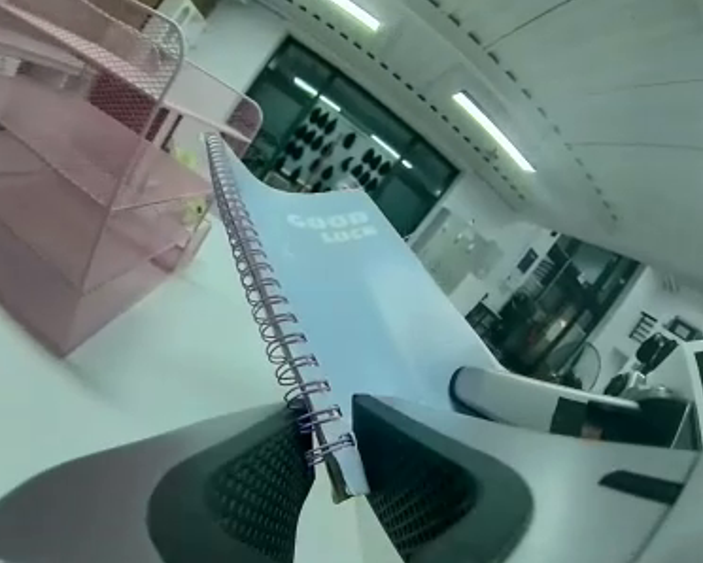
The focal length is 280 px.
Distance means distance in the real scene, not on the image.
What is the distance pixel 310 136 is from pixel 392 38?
1.889m

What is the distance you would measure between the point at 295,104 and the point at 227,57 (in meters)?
1.264

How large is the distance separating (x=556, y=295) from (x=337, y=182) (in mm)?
5020

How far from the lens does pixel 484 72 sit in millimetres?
2115

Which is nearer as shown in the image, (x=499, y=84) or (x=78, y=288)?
(x=78, y=288)

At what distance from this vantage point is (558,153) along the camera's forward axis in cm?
246.6

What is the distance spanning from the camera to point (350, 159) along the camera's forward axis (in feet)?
14.173

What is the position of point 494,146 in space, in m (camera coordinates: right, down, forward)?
(2.099, -1.918, 3.676)

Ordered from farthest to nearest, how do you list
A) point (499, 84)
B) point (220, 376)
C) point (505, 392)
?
point (499, 84), point (220, 376), point (505, 392)

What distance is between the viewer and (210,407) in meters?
0.284

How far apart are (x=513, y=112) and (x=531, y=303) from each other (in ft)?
13.708

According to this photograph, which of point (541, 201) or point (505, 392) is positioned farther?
point (541, 201)

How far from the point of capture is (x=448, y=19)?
1.903 m

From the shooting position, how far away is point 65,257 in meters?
0.151

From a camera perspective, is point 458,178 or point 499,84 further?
point 458,178

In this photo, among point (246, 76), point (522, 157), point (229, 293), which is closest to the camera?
point (229, 293)

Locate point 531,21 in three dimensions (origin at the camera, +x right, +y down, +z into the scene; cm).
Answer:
(136.3, -184.0, 142.3)

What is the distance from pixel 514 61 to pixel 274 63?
11.124 feet

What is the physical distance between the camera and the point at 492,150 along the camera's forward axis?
3.824 meters

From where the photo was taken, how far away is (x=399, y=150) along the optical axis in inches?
171.70

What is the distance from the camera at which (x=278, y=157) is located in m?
4.126

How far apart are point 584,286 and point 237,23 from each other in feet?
27.085

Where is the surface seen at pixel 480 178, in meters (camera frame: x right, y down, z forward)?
(2.161, -1.669, 4.358)
